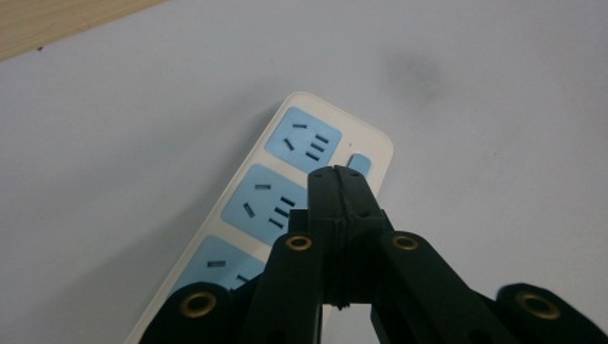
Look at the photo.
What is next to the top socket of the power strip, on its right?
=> A small blue button or switch
i need the depth for the point at (181, 42)
Use centimeters.
=> 21.8 cm
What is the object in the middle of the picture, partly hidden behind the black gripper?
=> A power strip
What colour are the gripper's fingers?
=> The gripper's fingers are black.
